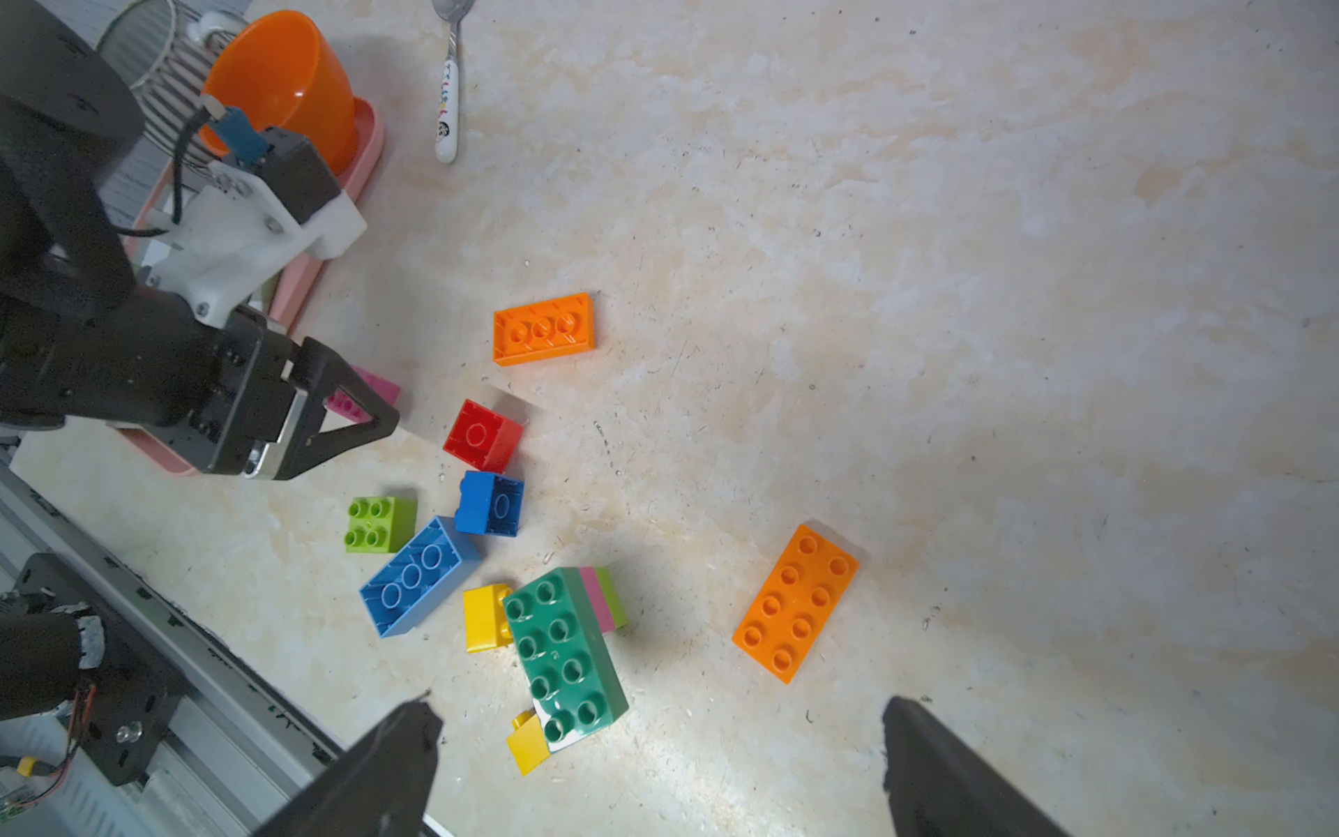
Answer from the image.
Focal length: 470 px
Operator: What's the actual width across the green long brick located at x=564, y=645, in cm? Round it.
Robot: Somewhere near 4 cm.
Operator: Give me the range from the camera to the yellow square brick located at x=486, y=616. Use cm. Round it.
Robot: 26 cm or so.
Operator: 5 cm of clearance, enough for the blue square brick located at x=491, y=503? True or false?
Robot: True.
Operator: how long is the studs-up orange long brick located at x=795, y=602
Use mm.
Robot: 63 mm.
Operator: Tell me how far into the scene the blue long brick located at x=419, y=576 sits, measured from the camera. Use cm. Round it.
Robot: 27 cm, roughly.
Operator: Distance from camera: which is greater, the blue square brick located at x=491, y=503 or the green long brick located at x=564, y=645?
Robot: That's the blue square brick.
